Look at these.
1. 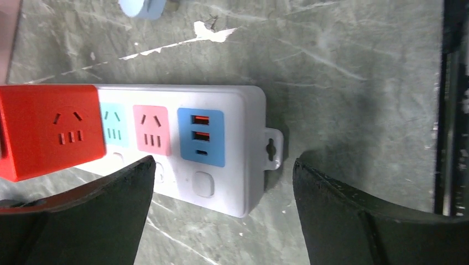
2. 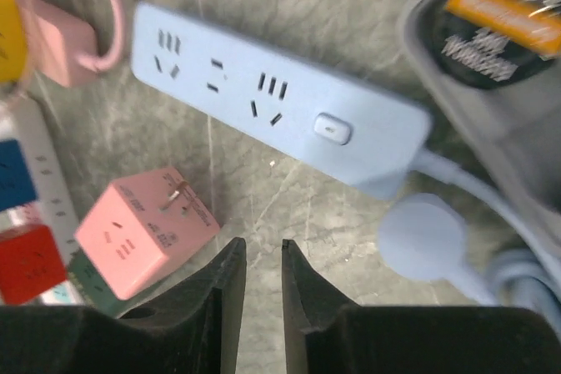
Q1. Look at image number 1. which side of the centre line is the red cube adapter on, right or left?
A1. left

